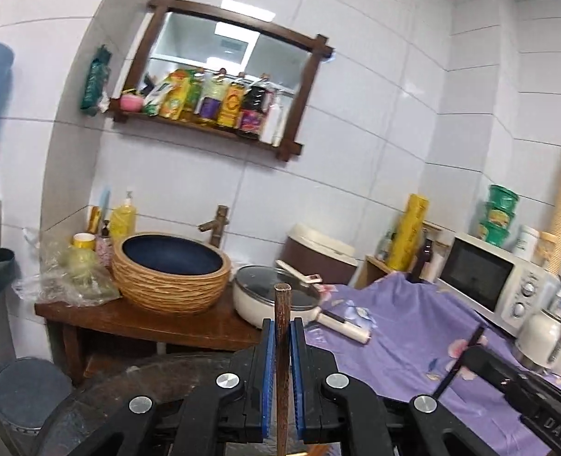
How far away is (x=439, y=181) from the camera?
1.235 m

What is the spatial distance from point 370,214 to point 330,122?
47.7cm

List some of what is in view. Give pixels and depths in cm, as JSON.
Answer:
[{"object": "wooden stand", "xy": [137, 319], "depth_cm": 68.0}, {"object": "microwave", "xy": [493, 282], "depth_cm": 78.1}]

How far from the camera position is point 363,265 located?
53.91 inches

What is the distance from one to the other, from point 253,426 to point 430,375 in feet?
3.035

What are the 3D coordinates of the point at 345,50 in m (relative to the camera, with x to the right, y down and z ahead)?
(0.286, -0.810, 1.076)

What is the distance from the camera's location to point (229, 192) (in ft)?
3.627

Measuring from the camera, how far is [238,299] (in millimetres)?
825

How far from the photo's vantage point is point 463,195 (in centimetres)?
108.3

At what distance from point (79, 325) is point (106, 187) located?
56.7cm

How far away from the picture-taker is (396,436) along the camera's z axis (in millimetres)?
59

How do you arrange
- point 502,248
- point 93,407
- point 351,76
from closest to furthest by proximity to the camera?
point 93,407, point 502,248, point 351,76

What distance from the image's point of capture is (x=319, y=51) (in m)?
1.013

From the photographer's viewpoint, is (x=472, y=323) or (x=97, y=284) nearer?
(x=97, y=284)

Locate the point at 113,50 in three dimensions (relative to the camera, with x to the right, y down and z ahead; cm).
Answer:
(-56.2, -61.9, 70.2)

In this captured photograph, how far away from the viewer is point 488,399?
540 mm

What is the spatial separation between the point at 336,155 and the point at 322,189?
16.3 centimetres

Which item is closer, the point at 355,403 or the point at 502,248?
the point at 355,403
